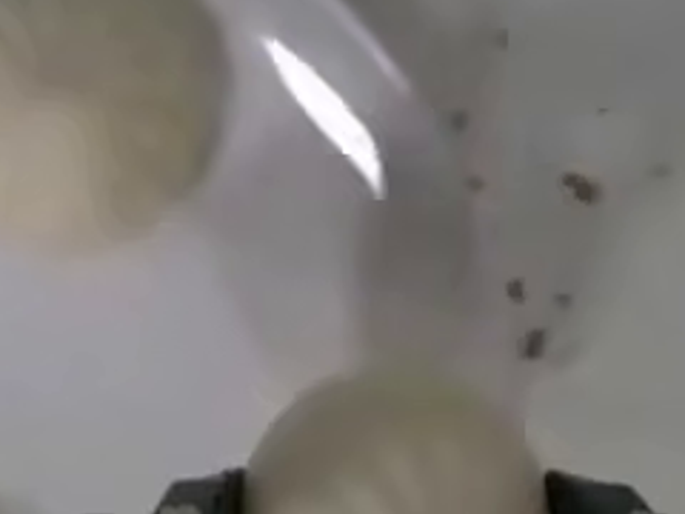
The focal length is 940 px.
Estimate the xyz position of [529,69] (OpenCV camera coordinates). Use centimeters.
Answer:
(6.4, -6.3, 31.7)

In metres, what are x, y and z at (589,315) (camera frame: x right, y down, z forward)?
(0.088, 0.021, 0.330)

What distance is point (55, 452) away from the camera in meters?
0.294

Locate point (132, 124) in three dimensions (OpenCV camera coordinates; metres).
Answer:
(-0.063, -0.040, 0.285)

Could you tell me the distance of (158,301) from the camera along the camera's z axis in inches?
11.62

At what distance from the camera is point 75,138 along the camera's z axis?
0.282m

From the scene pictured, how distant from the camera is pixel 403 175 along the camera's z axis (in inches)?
11.57

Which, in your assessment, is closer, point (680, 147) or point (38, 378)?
point (38, 378)

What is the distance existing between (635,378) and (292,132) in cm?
15.3

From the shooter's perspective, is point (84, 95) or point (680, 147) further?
point (680, 147)

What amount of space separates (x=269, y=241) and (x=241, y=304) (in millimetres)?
22

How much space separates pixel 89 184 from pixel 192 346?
0.060 metres

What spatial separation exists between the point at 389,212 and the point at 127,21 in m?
0.098

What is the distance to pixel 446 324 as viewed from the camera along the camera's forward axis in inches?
12.02

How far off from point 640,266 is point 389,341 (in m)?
0.098

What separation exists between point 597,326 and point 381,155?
0.104m

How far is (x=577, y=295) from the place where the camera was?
32.9 cm

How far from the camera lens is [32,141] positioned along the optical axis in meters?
0.280

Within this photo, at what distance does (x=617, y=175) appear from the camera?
0.327m

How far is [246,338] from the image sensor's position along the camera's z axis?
0.989 feet
